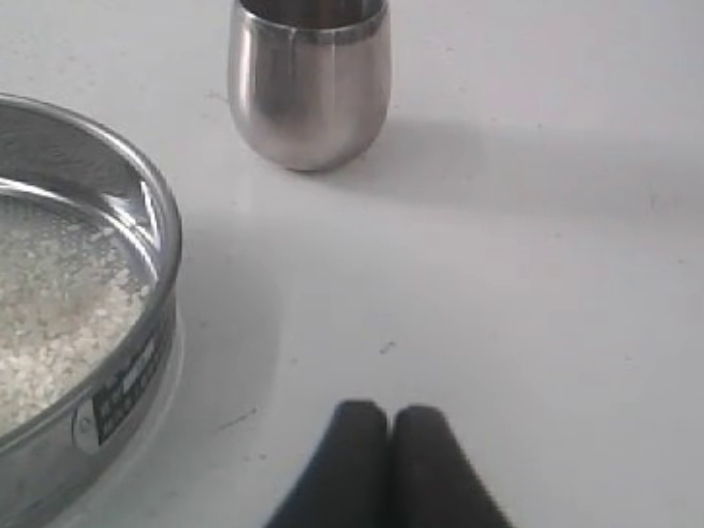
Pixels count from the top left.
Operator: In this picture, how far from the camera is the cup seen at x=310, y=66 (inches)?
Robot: 15.6
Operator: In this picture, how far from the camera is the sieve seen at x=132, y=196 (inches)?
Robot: 14.8
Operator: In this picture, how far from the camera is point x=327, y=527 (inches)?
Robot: 3.3
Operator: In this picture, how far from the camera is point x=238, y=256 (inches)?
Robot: 15.3
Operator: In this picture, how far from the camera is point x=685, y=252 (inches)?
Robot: 15.9
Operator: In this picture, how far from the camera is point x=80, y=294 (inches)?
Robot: 14.4
